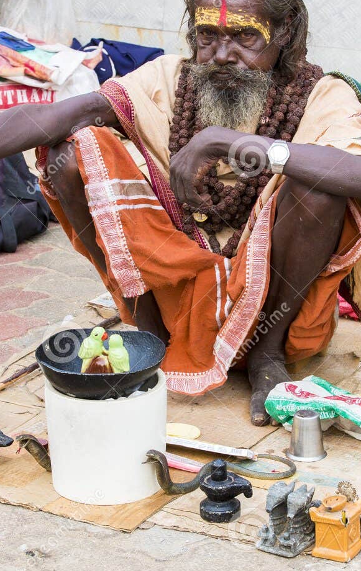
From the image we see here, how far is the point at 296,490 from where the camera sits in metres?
3.41

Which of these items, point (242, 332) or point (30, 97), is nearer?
point (242, 332)

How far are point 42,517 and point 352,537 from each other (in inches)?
32.5

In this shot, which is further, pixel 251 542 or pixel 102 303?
pixel 102 303

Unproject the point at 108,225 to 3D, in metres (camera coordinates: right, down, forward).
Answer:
(-0.22, -0.18, 4.08)

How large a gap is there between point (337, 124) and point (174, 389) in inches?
37.8

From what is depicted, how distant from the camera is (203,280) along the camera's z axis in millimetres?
4174

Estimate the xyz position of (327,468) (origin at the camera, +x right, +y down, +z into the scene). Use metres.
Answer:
(0.42, 0.52, 3.79)

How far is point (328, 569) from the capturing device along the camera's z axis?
10.9 feet

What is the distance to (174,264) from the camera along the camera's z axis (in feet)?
13.5

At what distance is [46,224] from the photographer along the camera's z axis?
19.3ft

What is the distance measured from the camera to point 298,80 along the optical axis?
429 cm

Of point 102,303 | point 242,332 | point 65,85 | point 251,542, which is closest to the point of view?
point 251,542

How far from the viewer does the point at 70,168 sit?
4060mm

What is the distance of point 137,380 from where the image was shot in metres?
3.51

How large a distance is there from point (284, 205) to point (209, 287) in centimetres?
39

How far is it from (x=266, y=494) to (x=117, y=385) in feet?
1.62

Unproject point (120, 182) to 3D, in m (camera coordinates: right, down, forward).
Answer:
(-0.18, -0.31, 4.06)

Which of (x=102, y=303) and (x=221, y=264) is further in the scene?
(x=102, y=303)

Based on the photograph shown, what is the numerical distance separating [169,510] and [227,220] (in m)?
1.12

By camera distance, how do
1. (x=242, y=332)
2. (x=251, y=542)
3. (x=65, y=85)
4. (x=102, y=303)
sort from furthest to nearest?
(x=65, y=85), (x=102, y=303), (x=242, y=332), (x=251, y=542)

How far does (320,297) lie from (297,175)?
0.50m

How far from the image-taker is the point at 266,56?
13.8 feet
